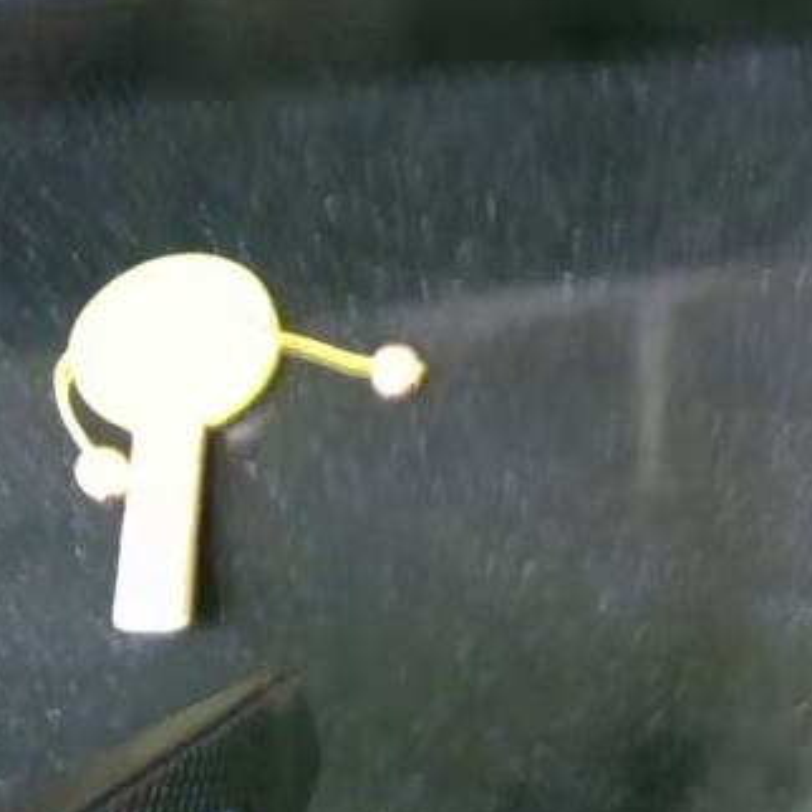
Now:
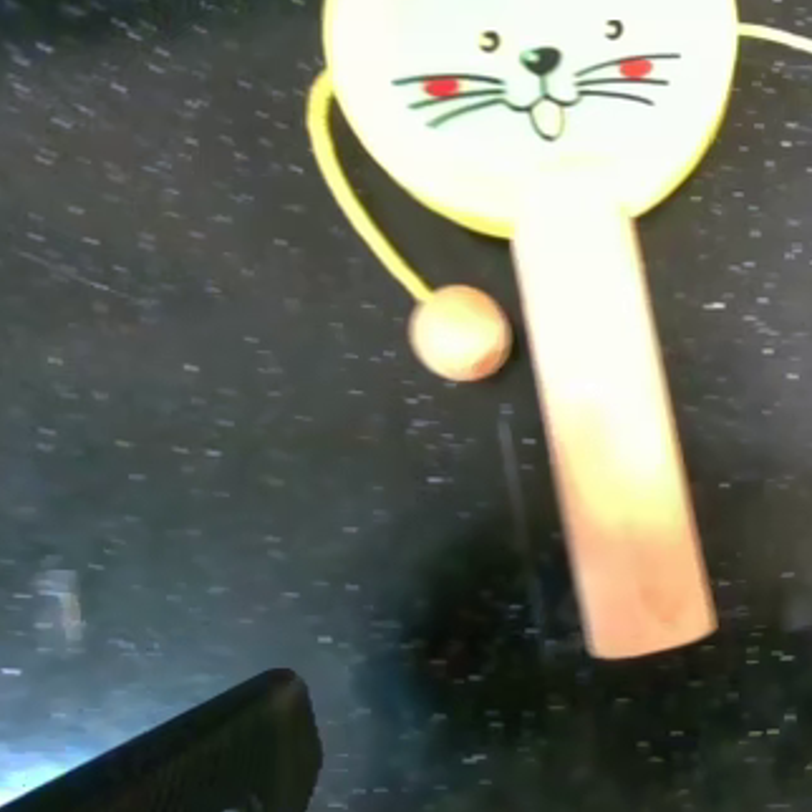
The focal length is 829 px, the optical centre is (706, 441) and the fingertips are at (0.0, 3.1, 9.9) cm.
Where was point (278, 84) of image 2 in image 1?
[41, 376]
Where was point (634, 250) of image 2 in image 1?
[203, 442]
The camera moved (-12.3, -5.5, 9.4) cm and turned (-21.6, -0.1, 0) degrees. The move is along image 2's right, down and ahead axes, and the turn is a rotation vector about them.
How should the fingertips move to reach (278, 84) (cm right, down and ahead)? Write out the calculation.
Same point in image 1: (41, 376)
Lens distortion: small
Corrected for the turn = (41, 376) rotated by (21.6, 0.1, 0) degrees = (-29, 36)
Parallax in x = -29 − 278 = -307 px
Pixels from centre = -29 − 706 = -735 px
Depth = (focal length × move right − pixels from centre × move ahead) / parallax = (829 × (-12.3) − (-735) × 9.4) / (-307) = (-10196.7 − (-6909)) / (-307) = -3287.7 / (-307) = 10.7 cm
Right of the camera = (x − centre x) × depth / focal length = (278 − 706) × 10.7 / 829 = -5.5 cm
Down from the camera = (y − centre y) × depth / focal length = (84 − 441) × 10.7 / 829 = -4.6 cm
From the fingertips = (right, down, depth) − fingertips = (-5.5, -4.6, 10.7) − (0.0, 3.1, 9.9) = (-5.5, -7.7, 0.8) cm
Between the fingers? no
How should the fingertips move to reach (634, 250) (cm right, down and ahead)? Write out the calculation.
Same point in image 1: (203, 442)
Lens distortion: small
Corrected for the turn = (203, 442) rotated by (21.6, 0.1, 0) degrees = (167, 114)
Parallax in x = 167 − 634 = -467 px
Pixels from centre = 167 − 706 = -539 px
Depth = (focal length × move right − pixels from centre × move ahead) / parallax = (829 × (-12.3) − (-539) × 9.4) / (-467) = (-10196.7 − (-5066.6)) / (-467) = -5130.1 / (-467) = 11.0 cm
Right of the camera = (x − centre x) × depth / focal length = (634 − 706) × 11.0 / 829 = -1.0 cm
Down from the camera = (y − centre y) × depth / focal length = (250 − 441) × 11.0 / 829 = -2.5 cm
From the fingertips = (right, down, depth) − fingertips = (-1.0, -2.5, 11.0) − (0.0, 3.1, 9.9) = (-1.0, -5.6, 1.1) cm
Between the fingers? no
